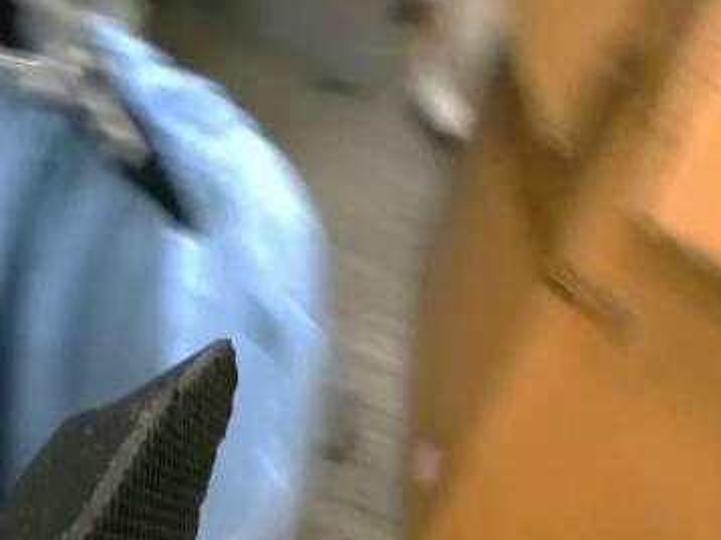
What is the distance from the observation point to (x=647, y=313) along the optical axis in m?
0.495

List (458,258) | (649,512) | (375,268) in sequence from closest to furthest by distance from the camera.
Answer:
(649,512), (458,258), (375,268)

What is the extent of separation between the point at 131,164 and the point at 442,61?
100.2 centimetres

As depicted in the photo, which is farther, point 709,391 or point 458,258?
point 458,258

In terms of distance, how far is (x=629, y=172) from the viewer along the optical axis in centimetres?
45.4

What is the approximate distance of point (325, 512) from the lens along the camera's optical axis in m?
0.681

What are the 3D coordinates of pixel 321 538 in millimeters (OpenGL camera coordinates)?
(-38, -205, -656)

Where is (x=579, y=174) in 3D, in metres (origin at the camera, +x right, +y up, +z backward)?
(0.168, 0.055, -0.489)

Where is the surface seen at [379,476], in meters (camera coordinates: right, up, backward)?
(0.023, -0.177, -0.736)

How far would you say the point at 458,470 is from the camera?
0.578 m

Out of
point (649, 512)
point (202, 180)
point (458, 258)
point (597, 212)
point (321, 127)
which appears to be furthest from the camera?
point (321, 127)

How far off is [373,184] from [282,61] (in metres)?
0.299

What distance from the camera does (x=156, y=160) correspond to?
0.327 metres

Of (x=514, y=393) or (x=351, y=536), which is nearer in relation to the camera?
(x=514, y=393)

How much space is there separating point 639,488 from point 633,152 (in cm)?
25.1

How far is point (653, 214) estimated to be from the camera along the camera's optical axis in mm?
401

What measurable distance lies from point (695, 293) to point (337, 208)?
2.163 feet

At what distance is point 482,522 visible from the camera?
0.598 m

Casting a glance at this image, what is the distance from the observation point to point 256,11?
4.660 feet

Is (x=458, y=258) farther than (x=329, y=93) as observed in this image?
No

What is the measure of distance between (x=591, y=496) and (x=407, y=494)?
201 millimetres

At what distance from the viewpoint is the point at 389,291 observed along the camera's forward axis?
0.978m

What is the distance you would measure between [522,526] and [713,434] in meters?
0.185
